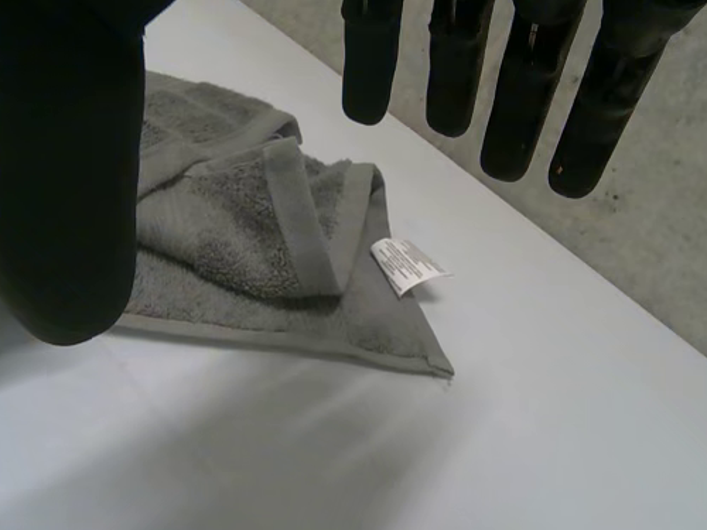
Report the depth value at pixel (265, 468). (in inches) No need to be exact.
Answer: Its depth is about 8 in.
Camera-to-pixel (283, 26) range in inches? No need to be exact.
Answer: It's about 32 in away.
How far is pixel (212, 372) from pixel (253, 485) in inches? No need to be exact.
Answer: Looks like 2 in.
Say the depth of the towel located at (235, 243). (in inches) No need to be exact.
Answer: Around 10 in.
